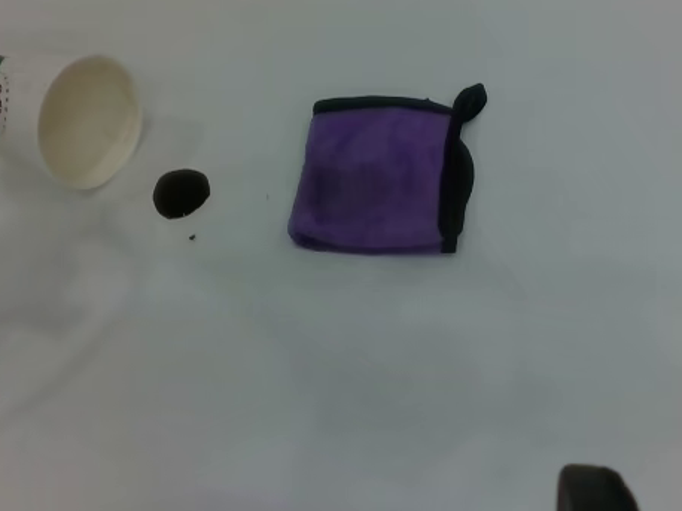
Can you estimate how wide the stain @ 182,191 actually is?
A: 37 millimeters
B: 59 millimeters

A

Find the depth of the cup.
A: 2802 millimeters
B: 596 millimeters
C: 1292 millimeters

B

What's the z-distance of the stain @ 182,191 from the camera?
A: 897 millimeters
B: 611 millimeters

B

